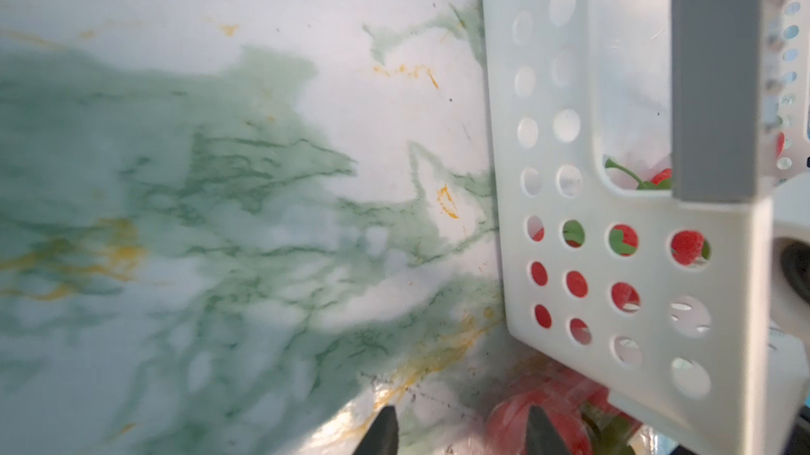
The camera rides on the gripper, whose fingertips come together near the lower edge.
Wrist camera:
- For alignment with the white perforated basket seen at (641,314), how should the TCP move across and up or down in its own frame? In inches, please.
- right by 2.0 inches, then up by 1.1 inches
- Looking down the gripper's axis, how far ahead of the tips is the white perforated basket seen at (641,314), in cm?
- roughly 1.1 centimetres
